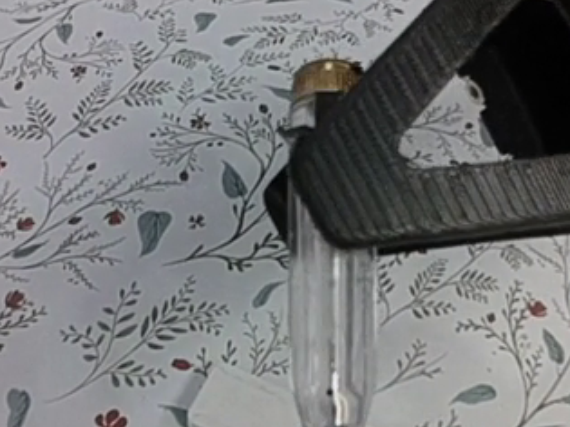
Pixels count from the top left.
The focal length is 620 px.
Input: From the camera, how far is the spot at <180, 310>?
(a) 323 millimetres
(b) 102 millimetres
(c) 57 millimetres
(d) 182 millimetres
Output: a
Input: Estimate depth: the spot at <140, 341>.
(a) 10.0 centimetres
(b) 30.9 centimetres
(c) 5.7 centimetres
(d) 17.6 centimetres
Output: b
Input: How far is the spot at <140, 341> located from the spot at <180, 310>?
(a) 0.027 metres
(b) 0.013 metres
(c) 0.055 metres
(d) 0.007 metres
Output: a
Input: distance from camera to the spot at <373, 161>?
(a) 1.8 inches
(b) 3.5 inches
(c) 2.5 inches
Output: b
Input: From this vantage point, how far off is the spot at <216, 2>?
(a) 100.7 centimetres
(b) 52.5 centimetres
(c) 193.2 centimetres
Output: b
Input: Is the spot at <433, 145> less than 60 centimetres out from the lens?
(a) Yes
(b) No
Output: a
